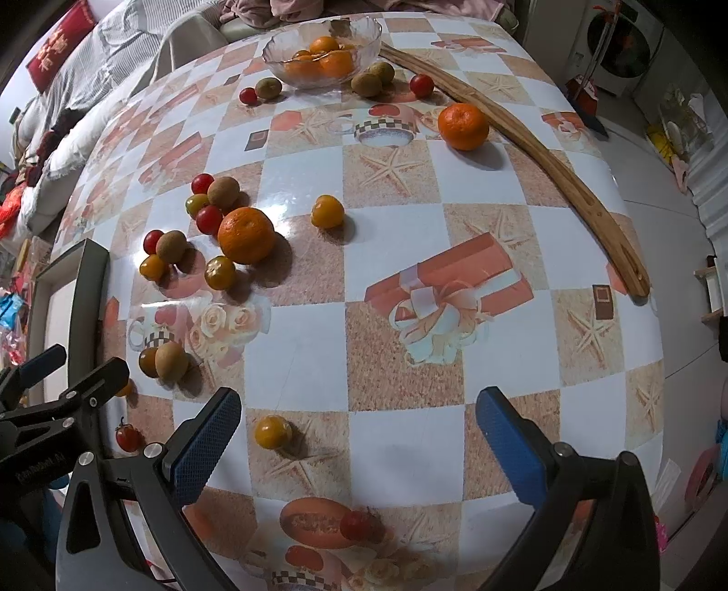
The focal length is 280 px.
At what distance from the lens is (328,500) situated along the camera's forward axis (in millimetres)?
142

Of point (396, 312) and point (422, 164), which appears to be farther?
point (422, 164)

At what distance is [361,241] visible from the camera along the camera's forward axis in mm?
173

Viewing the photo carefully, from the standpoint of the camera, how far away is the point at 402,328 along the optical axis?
159 millimetres

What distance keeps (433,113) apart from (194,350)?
0.886 feet

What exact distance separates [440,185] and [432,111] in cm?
8.8

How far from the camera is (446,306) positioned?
0.158m

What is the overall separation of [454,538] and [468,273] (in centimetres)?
17.1

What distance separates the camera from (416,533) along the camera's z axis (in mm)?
129

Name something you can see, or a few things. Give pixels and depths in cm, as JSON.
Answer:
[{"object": "large orange mandarin", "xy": [245, 241], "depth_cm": 15.4}]

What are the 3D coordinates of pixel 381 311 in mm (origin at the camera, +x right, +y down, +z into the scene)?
(14, 0, 162)

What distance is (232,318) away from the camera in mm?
174

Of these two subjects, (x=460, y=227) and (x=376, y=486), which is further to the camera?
(x=460, y=227)

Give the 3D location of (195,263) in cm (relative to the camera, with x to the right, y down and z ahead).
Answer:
(-12.4, -3.6, 18.8)

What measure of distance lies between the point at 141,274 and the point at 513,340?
27.7cm

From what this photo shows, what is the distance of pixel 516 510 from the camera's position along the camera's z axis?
4.85 inches

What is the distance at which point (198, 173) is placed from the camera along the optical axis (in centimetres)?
21.2
